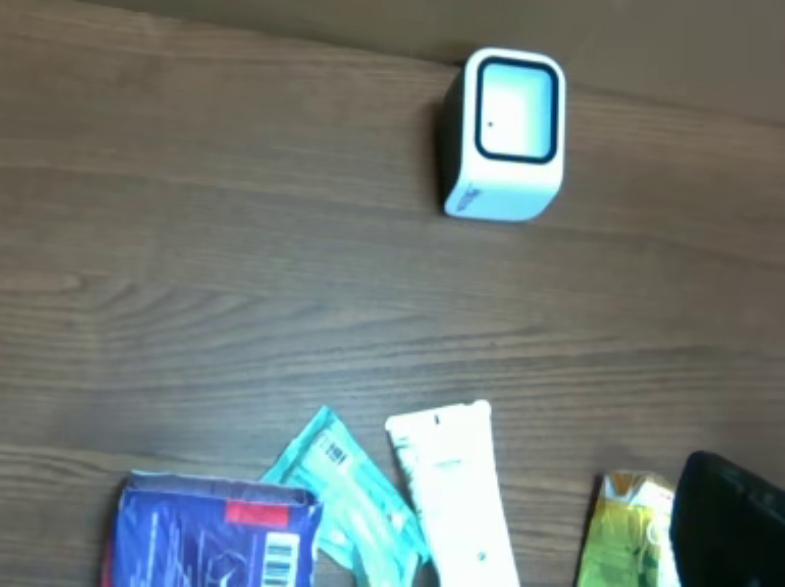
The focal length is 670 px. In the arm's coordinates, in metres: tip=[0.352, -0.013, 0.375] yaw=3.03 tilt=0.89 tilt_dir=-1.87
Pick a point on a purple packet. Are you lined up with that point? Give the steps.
Purple packet: pixel (211, 557)
Where the gripper would land if lowered vertically: (188, 527)
Offset right in the picture ≈ 0.014 m
Offset up in the picture ≈ -0.016 m
Picture right, in the arm's axes = (cos(yaw), sin(yaw)) = (cos(3.03), sin(3.03)) = (-0.994, 0.111)
Picture up, in the arm's axes = (-sin(yaw), cos(yaw)) = (-0.111, -0.994)
Move = offset right * picture right + offset up * picture up = 0.014 * (-0.994, 0.111) + (-0.016) * (-0.111, -0.994) = (-0.012, 0.017) m
New position = tip + move = (0.352, -0.013) + (-0.012, 0.017) = (0.340, 0.004) m
Distance to move = sqrt((-0.012)^2 + 0.017^2) = 0.021 m
Lined up (within 0.02 m)? 0.021 >= 0.02, so no
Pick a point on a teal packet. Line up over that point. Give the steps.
Teal packet: pixel (374, 539)
Where the gripper would land if lowered vertically: (188, 527)
Offset right in the picture ≈ 0.122 m
Offset up in the picture ≈ -0.004 m
Picture right, in the arm's axes = (cos(yaw), sin(yaw)) = (cos(3.03), sin(3.03)) = (-0.994, 0.111)
Picture up, in the arm's axes = (-sin(yaw), cos(yaw)) = (-0.111, -0.994)
Move = offset right * picture right + offset up * picture up = 0.122 * (-0.994, 0.111) + (-0.004) * (-0.111, -0.994) = (-0.121, 0.018) m
New position = tip + move = (0.352, -0.013) + (-0.121, 0.018) = (0.231, 0.005) m
Distance to move = sqrt((-0.121)^2 + 0.018^2) = 0.122 m
Lined up before the move (within 0.02 m)? 0.122 >= 0.02, so no
